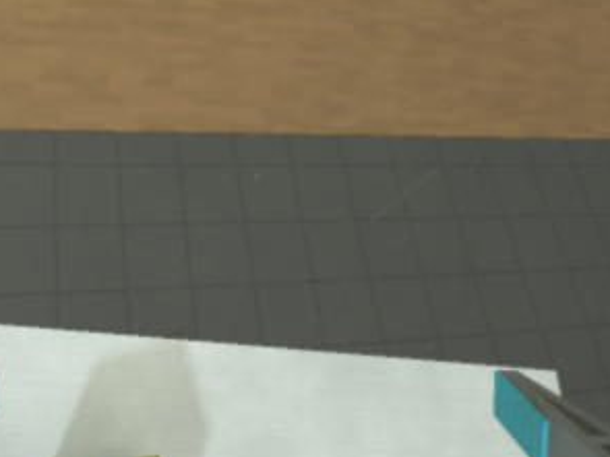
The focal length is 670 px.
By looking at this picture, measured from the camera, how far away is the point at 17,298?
257 mm

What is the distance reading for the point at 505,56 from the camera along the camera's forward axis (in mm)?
1363

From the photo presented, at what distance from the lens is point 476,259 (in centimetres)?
35.3

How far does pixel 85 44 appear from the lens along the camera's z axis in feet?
3.298

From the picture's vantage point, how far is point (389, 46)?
4.120 ft

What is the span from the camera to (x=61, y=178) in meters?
0.278

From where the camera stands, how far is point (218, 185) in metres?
0.308

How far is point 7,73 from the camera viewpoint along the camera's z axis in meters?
0.937
